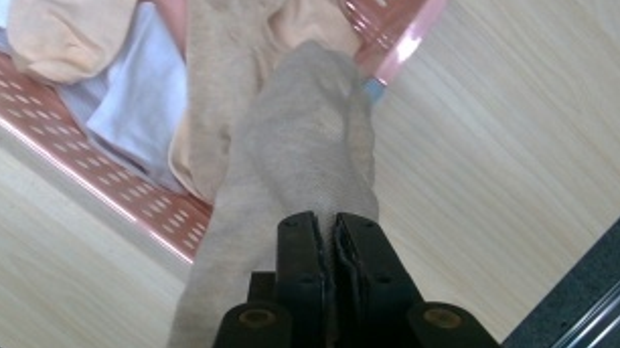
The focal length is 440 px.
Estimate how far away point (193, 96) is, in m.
0.30
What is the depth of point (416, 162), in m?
0.33
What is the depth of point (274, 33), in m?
0.30
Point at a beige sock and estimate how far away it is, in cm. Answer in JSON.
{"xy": [71, 15], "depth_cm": 27.3}
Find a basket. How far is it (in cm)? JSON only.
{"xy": [394, 7], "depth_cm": 28.1}
